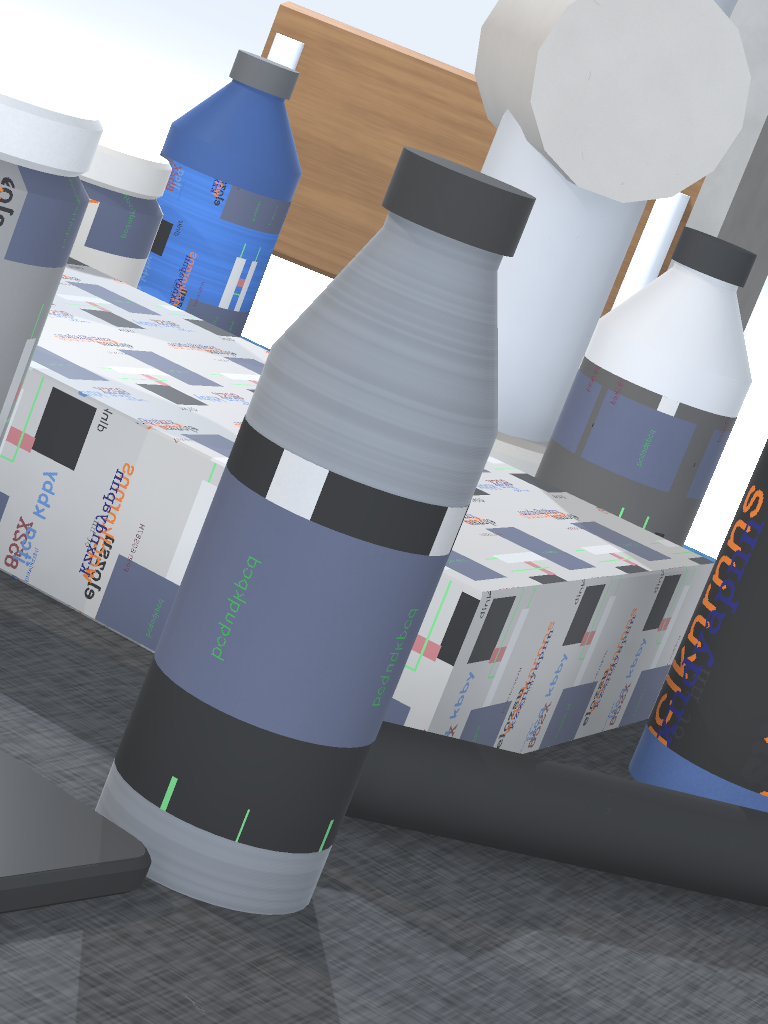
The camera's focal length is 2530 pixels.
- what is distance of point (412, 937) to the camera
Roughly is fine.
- 0.56 m
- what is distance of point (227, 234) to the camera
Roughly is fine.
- 1.15 m
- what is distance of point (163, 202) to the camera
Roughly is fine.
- 1.16 m
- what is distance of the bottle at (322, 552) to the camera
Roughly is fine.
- 0.52 m
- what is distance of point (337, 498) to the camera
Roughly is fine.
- 0.52 m
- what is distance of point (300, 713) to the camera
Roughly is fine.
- 0.53 m
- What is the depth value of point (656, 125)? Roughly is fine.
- 1.04 m
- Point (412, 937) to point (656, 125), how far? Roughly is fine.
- 0.55 m
